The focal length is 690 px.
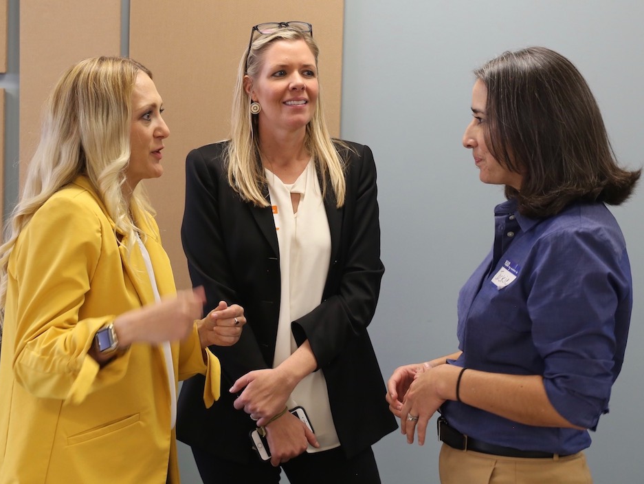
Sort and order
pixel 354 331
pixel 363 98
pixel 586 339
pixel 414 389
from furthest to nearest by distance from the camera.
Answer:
pixel 363 98
pixel 354 331
pixel 414 389
pixel 586 339

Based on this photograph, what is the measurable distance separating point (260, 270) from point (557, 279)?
0.90 meters

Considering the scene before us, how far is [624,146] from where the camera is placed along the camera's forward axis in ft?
9.08

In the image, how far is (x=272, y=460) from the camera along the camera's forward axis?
1.99 metres

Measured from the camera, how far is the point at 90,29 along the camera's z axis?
2.80 metres

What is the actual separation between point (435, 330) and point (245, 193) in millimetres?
1258

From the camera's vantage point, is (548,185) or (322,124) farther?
(322,124)

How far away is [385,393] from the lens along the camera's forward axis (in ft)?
7.04

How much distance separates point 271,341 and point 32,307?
76 cm

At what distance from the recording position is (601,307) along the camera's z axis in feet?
4.49

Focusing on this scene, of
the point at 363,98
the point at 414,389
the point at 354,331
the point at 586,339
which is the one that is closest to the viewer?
the point at 586,339

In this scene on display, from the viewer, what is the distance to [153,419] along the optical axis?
5.30 feet

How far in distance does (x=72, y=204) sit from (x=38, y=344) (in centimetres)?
30

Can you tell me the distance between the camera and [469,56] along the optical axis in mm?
2801

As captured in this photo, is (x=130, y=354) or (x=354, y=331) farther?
(x=354, y=331)

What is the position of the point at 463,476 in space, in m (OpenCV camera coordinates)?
(0.32, 0.54, 1.58)

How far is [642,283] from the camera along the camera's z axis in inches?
110

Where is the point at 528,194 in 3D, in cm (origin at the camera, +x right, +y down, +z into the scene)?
(47, -11, 156)

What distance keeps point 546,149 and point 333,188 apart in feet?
2.45

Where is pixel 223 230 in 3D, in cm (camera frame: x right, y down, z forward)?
(-30, -3, 206)

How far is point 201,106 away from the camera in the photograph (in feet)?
9.41

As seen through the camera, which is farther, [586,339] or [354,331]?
[354,331]

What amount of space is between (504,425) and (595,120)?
0.70 meters
